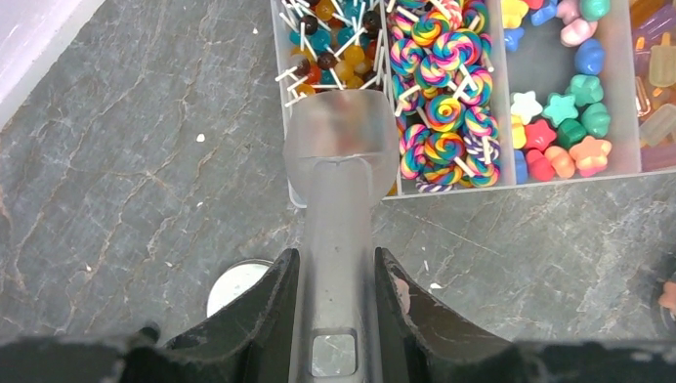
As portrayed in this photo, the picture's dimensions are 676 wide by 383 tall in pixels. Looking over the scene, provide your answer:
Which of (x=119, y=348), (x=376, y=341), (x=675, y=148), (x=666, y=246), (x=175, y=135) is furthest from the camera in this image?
(x=175, y=135)

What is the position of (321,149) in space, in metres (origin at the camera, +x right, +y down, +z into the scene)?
(-0.006, -0.014, 0.149)

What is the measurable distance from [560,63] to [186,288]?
34.2 cm

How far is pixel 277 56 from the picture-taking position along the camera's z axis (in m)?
0.313

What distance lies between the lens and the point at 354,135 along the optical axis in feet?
0.499

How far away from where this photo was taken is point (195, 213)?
0.357m

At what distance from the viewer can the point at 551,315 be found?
308 millimetres

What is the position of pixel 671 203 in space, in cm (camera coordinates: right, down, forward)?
(23.6, 0.9, 29.3)

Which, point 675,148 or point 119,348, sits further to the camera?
point 675,148

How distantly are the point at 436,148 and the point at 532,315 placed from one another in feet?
0.478

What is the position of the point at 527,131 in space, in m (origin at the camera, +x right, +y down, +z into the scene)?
(0.132, -0.042, 0.295)

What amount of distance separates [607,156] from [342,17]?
20.2 centimetres

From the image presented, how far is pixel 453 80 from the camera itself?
0.286 meters

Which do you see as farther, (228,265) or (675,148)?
(228,265)

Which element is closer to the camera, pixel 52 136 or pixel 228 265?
pixel 228 265

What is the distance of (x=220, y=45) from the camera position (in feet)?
1.158

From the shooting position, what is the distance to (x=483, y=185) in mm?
290

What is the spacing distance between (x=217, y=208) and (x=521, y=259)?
244 millimetres

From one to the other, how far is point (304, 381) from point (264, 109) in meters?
0.269

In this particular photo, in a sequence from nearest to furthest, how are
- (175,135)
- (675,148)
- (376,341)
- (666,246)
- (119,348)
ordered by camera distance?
(119,348), (376,341), (675,148), (666,246), (175,135)

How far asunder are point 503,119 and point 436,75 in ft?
0.172

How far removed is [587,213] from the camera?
30.3 centimetres

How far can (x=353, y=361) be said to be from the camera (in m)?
0.111
